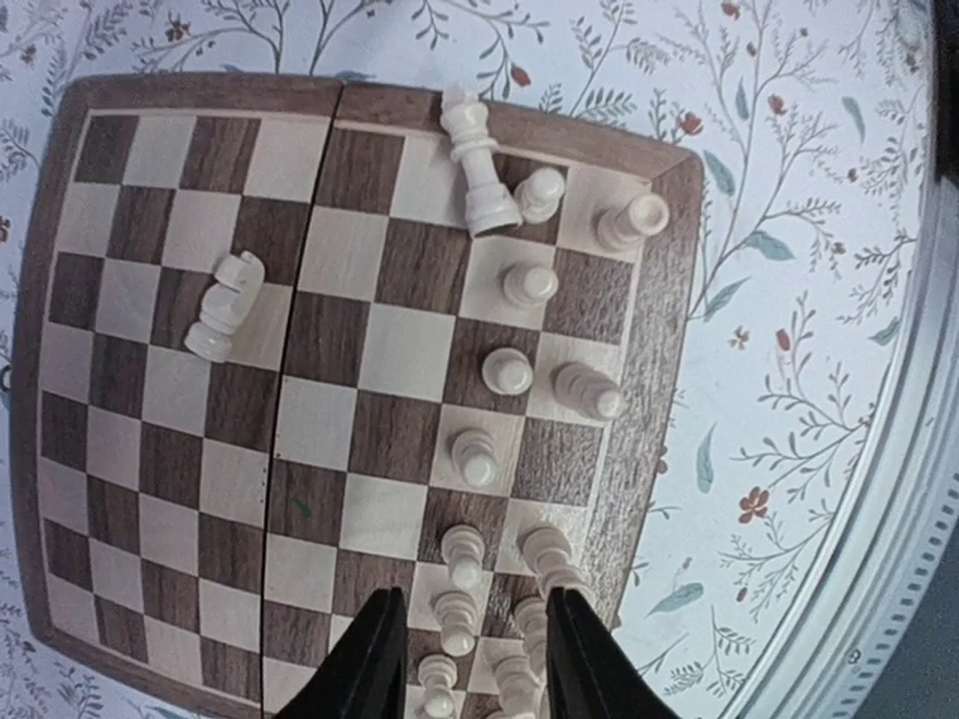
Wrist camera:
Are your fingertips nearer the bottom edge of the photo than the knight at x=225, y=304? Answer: Yes.
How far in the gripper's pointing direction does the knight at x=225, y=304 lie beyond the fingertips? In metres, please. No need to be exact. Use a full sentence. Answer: Along where the gripper points, the separation between its tips and the knight at x=225, y=304 is 0.09 metres.
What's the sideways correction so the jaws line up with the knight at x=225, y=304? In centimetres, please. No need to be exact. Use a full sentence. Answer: Lining my fingers up with the knight at x=225, y=304 takes a sideways move of 8 centimetres left.
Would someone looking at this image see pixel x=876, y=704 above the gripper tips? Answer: No.
